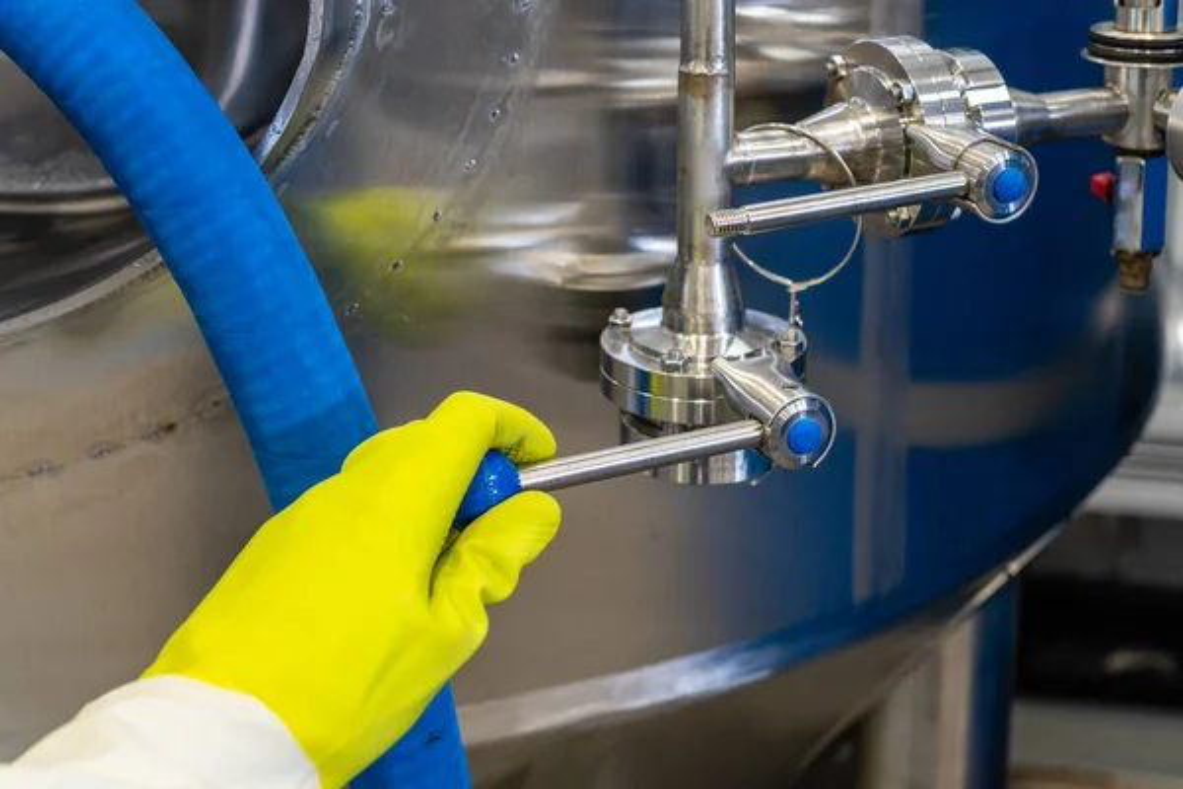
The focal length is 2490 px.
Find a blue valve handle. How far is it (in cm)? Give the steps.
Location: (487, 488)
Opposite edges: (456, 527), (511, 460)
Span in the image = √((511 − 456)² + (527 − 460)²) = 87 px
True span ≈ 4.1 cm
Depth = focal length × true span ÷ span in the image = 2490 × 4.1 ÷ 87 = 117.3 cm
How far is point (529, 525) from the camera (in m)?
1.158
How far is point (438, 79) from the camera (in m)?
1.340
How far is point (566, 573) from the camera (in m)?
1.474
